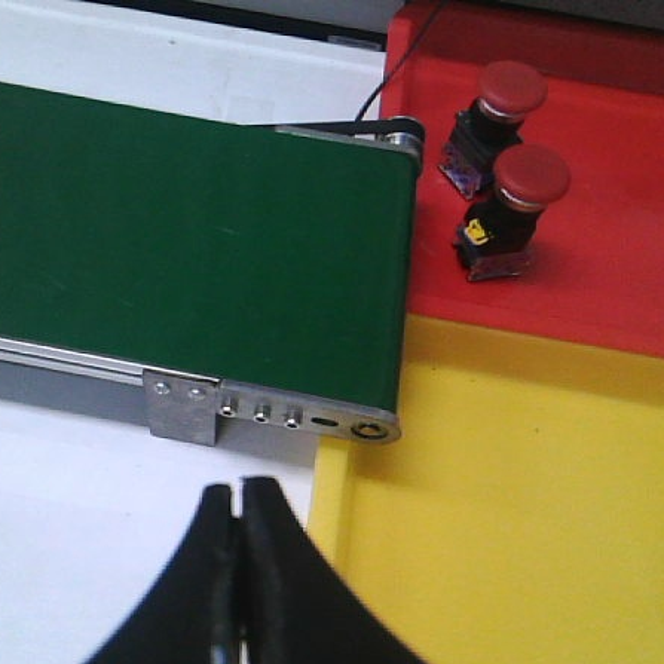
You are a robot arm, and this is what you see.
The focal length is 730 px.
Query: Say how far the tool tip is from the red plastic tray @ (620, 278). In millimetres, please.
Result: 397 millimetres
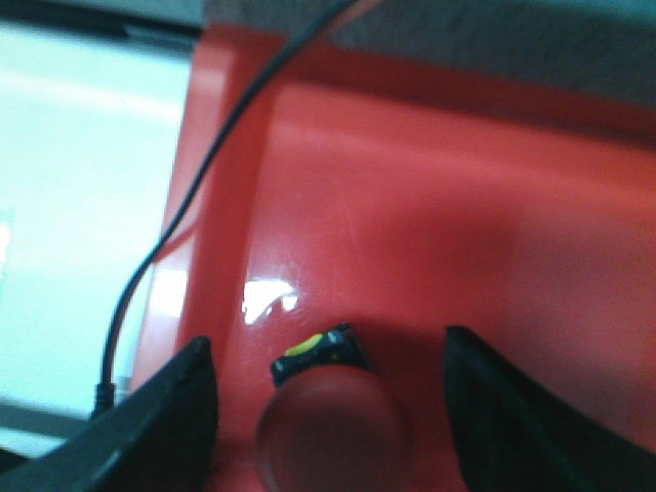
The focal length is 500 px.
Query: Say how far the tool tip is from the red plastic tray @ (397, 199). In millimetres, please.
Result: 93 millimetres
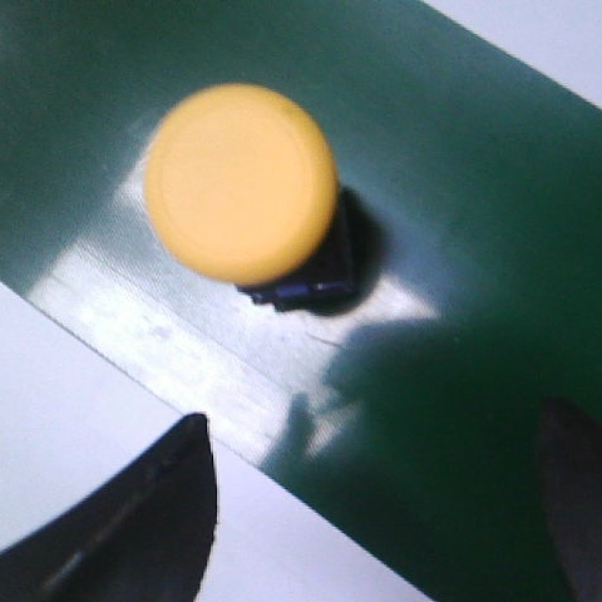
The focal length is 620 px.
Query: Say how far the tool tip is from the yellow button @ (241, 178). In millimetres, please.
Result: 59 millimetres
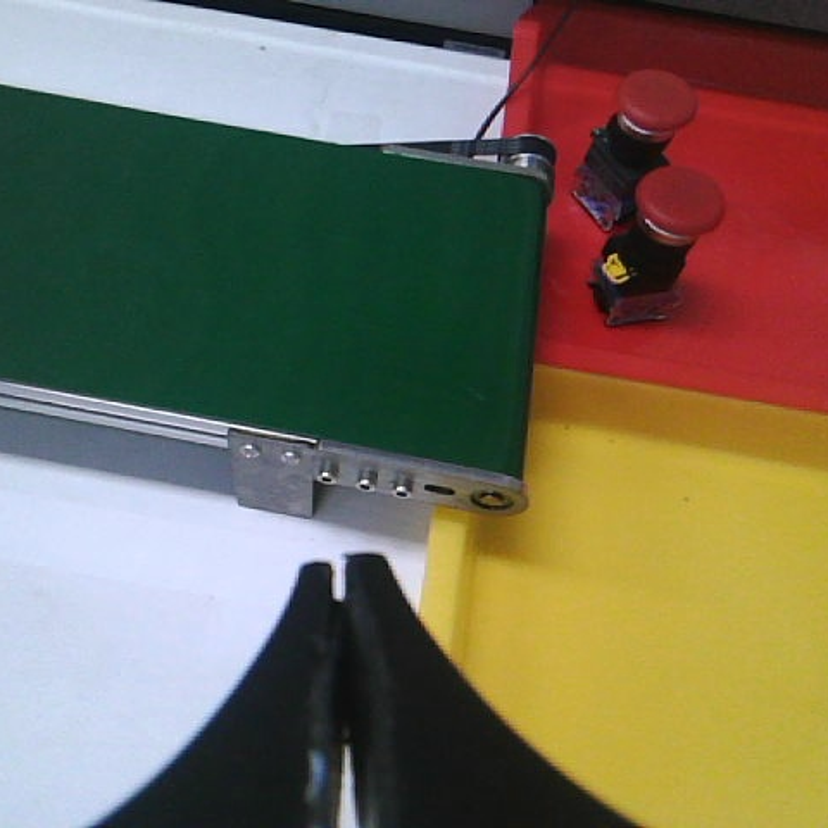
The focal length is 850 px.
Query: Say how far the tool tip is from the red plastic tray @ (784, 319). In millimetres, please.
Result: 398 millimetres
